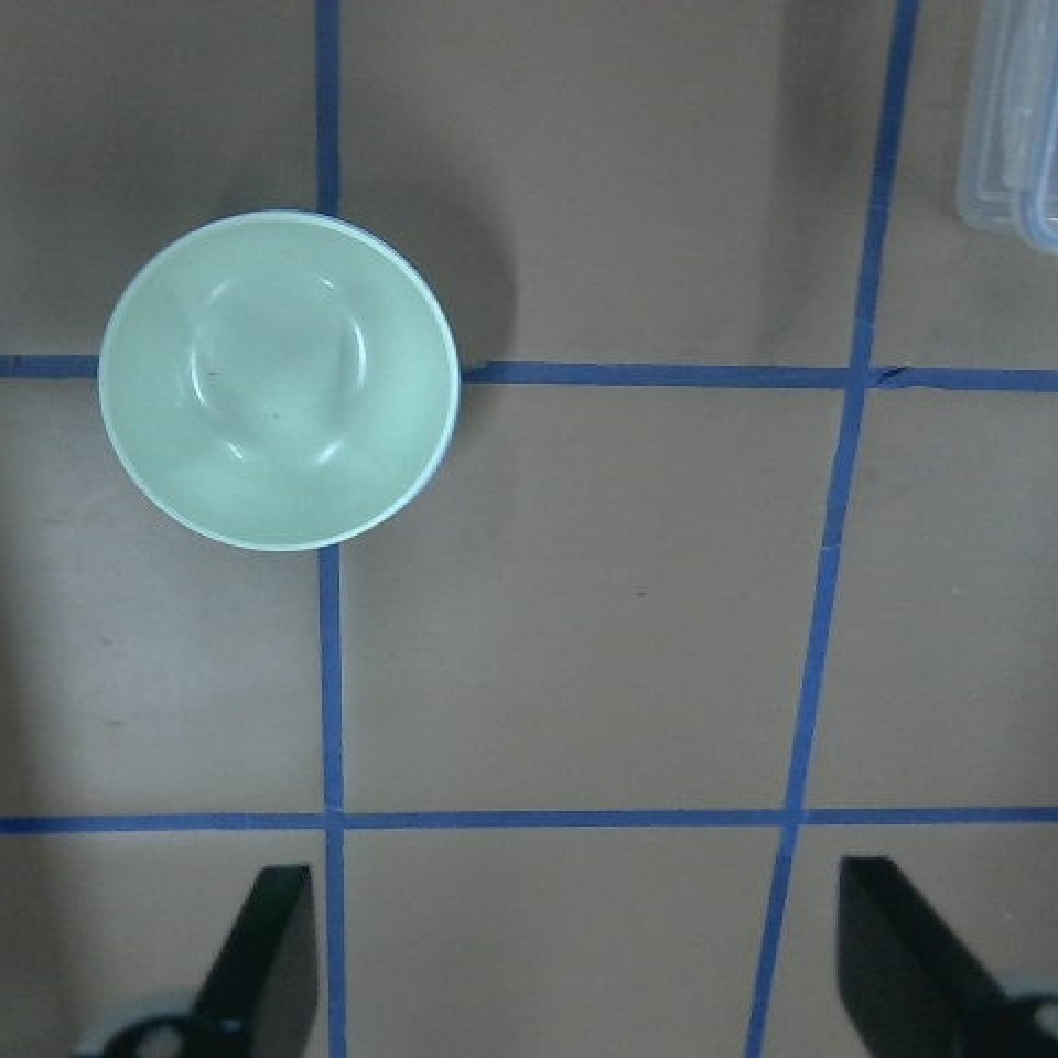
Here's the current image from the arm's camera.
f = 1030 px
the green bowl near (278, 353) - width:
14 centimeters.
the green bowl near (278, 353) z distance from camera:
45 centimeters.
